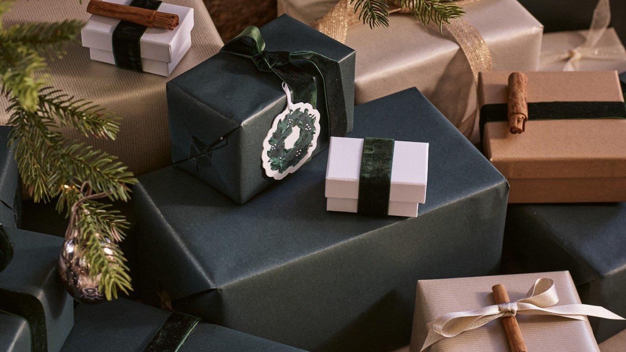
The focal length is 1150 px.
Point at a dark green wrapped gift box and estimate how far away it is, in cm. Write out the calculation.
Position in the image: (319, 245)
Edge pixels: (135, 278), (503, 210)
Span in pixels = √((503 − 135)² + (278 − 210)²) = 374 px
Physical span ≈ 32.3 cm
Distance from the camera = focal length × physical span ÷ span in pixels = 1150 × 32.3 ÷ 374 = 99.3 cm
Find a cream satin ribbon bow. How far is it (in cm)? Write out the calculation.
Position in the image: (523, 305)
Edge pixels: (428, 327), (623, 318)
Span in pixels = √((623 − 428)² + (327 − 318)²) = 195 px
Physical span ≈ 16.3 cm
Distance from the camera = focal length × physical span ÷ span in pixels = 1150 × 16.3 ÷ 195 = 96.1 cm
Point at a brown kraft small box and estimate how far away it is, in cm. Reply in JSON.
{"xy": [560, 137], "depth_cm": 107.6}
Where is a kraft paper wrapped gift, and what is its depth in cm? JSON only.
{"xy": [99, 76], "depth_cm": 104.6}
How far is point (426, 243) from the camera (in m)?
1.009
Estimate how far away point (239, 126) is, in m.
0.931
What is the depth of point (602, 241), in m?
1.057
